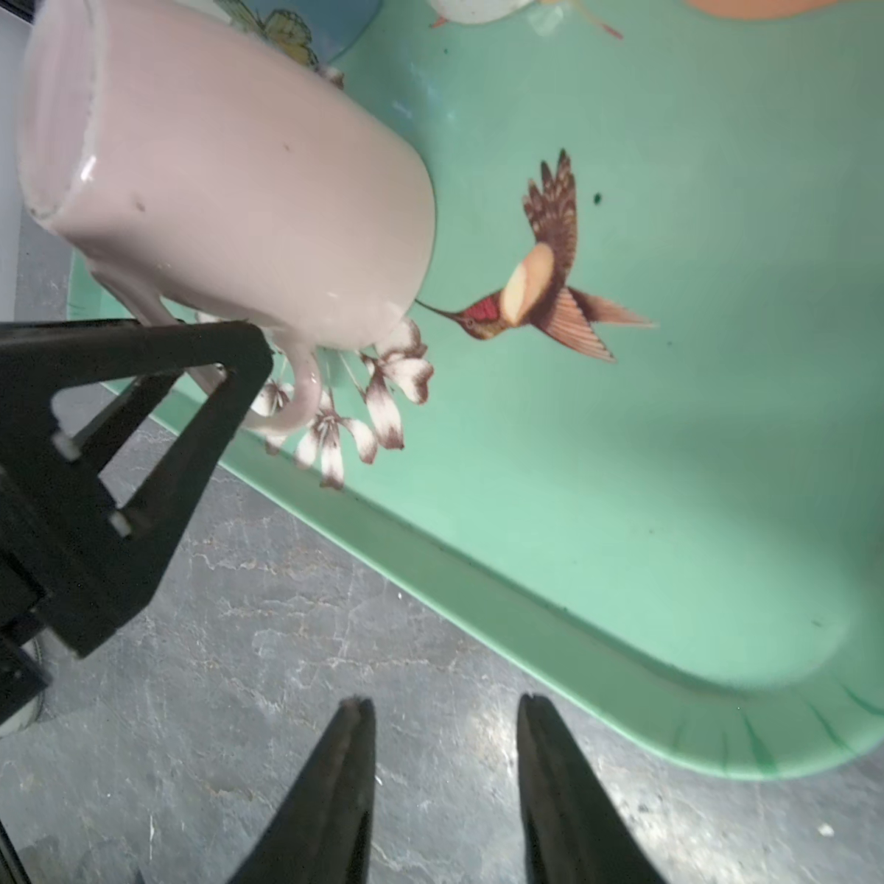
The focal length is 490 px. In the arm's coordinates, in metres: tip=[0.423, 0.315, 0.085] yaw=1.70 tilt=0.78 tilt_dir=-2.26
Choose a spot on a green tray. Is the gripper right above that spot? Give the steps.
Green tray: at (708, 520)
Spot straight below the gripper: (565, 639)
Offset right in the picture ≈ 0.039 m
Offset up in the picture ≈ 0.034 m
Picture right, in the arm's axes = (cos(yaw), sin(yaw)) = (cos(1.70), sin(1.70)) = (-0.129, 0.992)
Picture up, in the arm's axes = (-sin(yaw), cos(yaw)) = (-0.992, -0.129)
Move = offset right × picture right + offset up × picture up = 0.039 × (-0.129, 0.992) + 0.034 × (-0.992, -0.129) = (-0.039, 0.034) m
New position = tip + move = (0.423, 0.315) + (-0.039, 0.034) = (0.384, 0.349) m
Length of the move = √((-0.039)² + 0.034²) = 0.052 m
Lined up (within 0.02 m)? 0.052 ≥ 0.02, so no
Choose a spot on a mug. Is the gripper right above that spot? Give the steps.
Mug: at (232, 194)
Spot straight below the gripper: (565, 639)
Offset right in the picture ≈ -0.065 m
Offset up in the picture ≈ 0.114 m
Picture right, in the arm's axes = (cos(yaw), sin(yaw)) = (cos(1.70), sin(1.70)) = (-0.129, 0.992)
Picture up, in the arm's axes = (-sin(yaw), cos(yaw)) = (-0.992, -0.129)
Move = offset right × picture right + offset up × picture up = -0.065 × (-0.129, 0.992) + 0.114 × (-0.992, -0.129) = (-0.105, -0.079) m
New position = tip + move = (0.423, 0.315) + (-0.105, -0.079) = (0.318, 0.236) m
Length of the move = √((-0.105)² + (-0.079)²) = 0.131 m
Lined up (within 0.02 m)? 0.131 ≥ 0.02, so no
